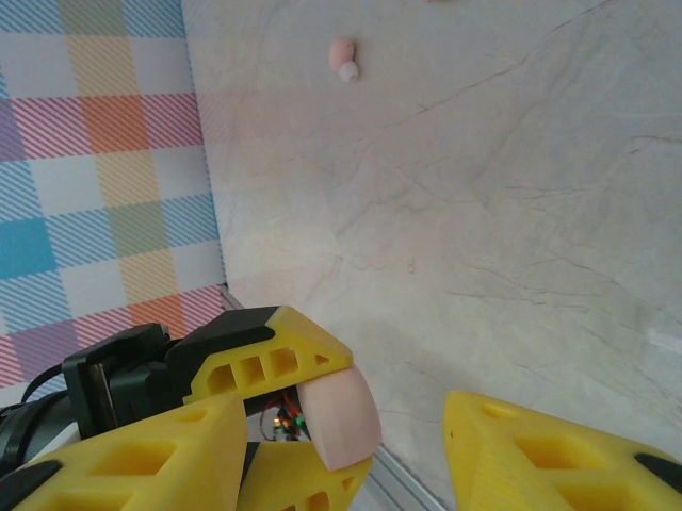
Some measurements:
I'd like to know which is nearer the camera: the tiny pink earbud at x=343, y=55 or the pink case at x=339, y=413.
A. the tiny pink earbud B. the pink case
B
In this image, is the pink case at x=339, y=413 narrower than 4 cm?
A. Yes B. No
A
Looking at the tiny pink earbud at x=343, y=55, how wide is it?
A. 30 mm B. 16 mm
B
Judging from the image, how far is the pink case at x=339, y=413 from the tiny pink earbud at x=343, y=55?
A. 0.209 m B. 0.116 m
A
